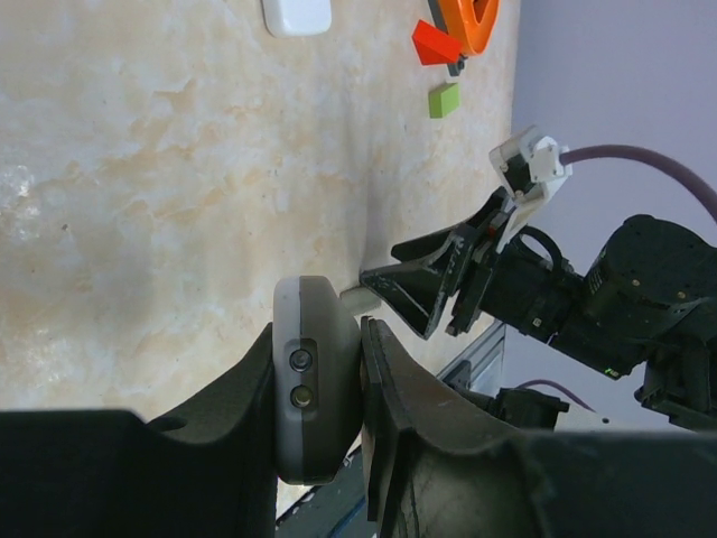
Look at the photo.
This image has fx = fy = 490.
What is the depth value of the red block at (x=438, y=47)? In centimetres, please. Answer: 45.5 cm
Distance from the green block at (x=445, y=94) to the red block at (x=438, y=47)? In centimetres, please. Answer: 5.5 cm
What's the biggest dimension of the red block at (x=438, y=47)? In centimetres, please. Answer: 4.8 cm
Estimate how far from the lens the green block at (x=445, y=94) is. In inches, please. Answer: 19.6 in
